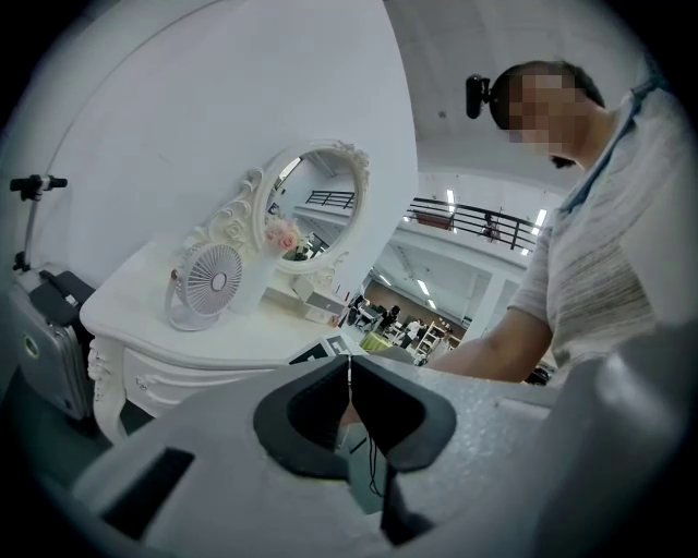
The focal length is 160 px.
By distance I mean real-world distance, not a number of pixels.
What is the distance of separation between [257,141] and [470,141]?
4831 millimetres

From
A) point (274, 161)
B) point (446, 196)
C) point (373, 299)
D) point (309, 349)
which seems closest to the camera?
point (309, 349)

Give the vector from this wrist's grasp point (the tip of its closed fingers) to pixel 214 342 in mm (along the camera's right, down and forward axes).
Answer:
(-283, 83, 158)

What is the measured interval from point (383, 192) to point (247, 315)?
96.3 centimetres

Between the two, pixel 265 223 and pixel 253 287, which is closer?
pixel 253 287

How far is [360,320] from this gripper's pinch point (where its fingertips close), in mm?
6252

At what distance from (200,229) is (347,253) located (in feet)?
2.305

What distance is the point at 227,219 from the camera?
1.589ft

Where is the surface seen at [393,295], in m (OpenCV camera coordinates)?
(1.529, 0.692, 5.594)

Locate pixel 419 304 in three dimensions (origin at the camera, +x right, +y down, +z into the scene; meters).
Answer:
(2.375, 0.971, 5.292)

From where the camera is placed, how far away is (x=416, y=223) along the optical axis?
3325 mm

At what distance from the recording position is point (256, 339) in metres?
0.381

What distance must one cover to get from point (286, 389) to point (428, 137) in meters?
5.509

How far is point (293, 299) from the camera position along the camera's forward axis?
0.689 m

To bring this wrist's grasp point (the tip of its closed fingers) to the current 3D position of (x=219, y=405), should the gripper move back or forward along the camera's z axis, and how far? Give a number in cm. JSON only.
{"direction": "back", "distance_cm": 6.5}

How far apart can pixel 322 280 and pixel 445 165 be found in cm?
473.5

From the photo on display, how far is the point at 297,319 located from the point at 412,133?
1423 mm

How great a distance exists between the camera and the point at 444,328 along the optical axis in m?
4.889

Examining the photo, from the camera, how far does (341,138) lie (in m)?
0.636

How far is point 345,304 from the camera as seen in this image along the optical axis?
84.2 cm

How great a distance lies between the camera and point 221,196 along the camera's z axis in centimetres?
45.8

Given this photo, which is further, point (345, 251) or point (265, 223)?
point (345, 251)

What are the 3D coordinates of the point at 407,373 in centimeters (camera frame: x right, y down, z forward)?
(3.1, 5.2, 7.8)

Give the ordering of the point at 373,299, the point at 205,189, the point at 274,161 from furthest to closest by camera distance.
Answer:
the point at 373,299, the point at 274,161, the point at 205,189

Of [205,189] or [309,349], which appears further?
[205,189]

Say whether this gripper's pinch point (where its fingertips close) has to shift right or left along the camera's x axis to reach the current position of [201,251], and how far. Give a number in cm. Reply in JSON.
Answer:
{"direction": "left", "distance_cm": 25.9}

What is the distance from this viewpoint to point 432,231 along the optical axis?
3027 mm
